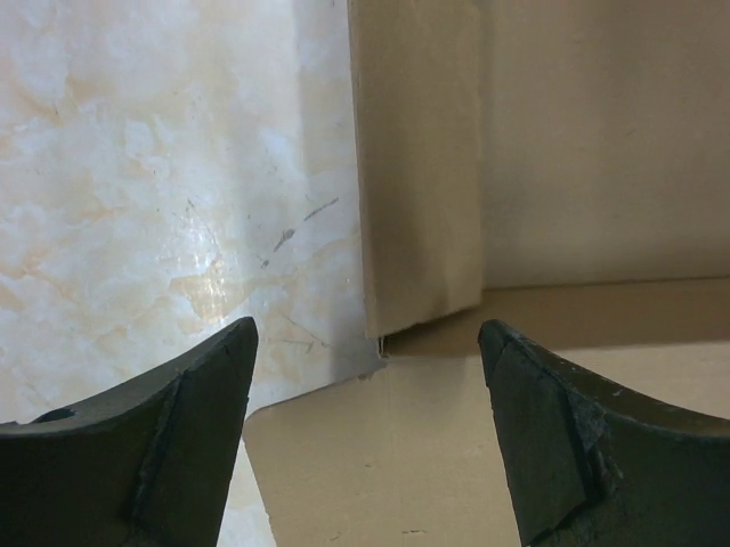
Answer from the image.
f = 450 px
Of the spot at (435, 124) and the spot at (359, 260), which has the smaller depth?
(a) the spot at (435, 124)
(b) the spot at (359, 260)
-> (a)
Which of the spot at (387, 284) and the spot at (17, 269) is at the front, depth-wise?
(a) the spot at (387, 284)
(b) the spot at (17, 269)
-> (a)
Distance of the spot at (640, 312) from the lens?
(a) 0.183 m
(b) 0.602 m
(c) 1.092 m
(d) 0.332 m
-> (a)
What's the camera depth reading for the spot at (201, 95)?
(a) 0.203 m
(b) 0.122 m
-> (a)
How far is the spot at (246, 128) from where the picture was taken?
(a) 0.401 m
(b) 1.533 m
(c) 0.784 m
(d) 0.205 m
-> (d)
